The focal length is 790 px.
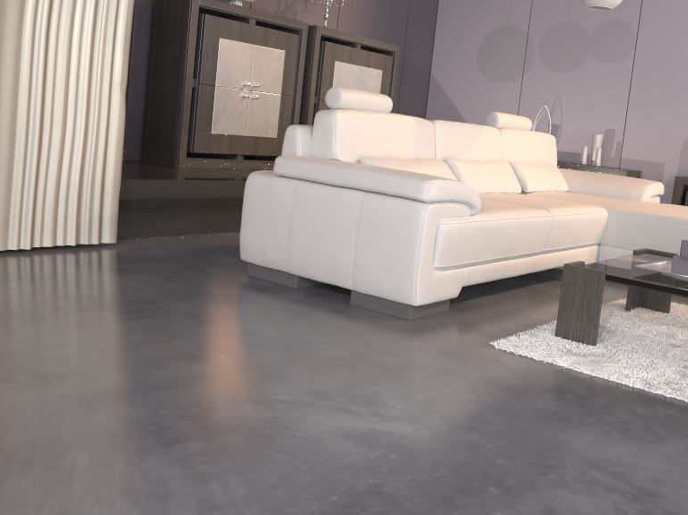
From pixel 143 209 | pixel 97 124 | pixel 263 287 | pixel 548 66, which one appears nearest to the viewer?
pixel 263 287

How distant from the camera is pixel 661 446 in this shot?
196 centimetres

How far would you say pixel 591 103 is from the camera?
669cm

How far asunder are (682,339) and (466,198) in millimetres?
995

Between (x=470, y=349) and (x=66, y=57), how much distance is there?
214 centimetres

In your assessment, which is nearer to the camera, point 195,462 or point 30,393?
point 195,462

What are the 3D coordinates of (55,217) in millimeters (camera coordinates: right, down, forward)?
(-1270, -181, 3553)

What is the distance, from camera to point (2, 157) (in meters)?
3.31

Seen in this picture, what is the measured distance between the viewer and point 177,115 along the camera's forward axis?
196 inches

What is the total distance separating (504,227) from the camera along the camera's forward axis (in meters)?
3.29

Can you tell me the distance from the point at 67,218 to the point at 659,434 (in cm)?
265

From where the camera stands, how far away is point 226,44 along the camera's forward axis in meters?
5.07

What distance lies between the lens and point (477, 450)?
1825 millimetres

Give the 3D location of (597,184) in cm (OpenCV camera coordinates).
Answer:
(160, -46, 492)

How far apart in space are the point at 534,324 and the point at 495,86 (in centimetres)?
460

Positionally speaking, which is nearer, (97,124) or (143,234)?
(97,124)

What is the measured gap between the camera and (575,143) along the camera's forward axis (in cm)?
681

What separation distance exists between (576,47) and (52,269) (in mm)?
5099

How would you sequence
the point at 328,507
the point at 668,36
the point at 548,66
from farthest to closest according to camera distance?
the point at 548,66 → the point at 668,36 → the point at 328,507

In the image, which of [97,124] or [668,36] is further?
[668,36]

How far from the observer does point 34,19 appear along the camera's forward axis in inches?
129

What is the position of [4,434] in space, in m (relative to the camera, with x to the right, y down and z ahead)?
(-0.69, 0.36, 1.68)

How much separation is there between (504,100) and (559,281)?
351 centimetres
